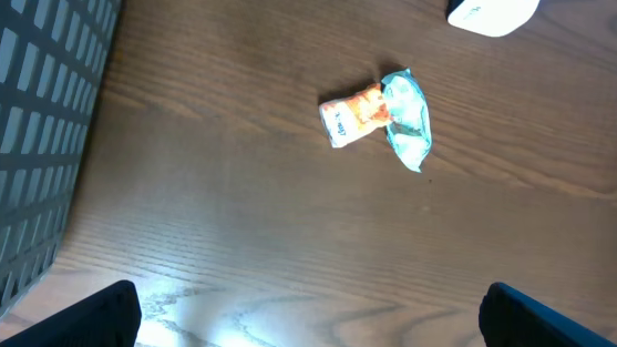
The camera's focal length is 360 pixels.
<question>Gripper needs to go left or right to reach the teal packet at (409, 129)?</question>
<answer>Should be right.</answer>
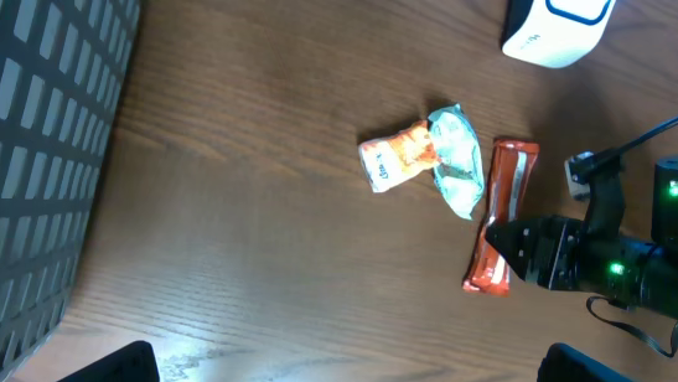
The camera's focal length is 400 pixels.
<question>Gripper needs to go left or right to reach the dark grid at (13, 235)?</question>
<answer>Should be left.</answer>
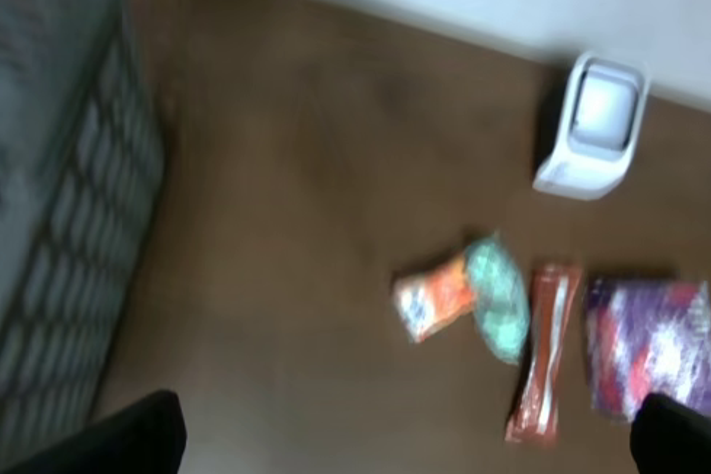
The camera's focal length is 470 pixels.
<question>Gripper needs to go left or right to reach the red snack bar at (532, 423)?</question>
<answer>Should be right.</answer>
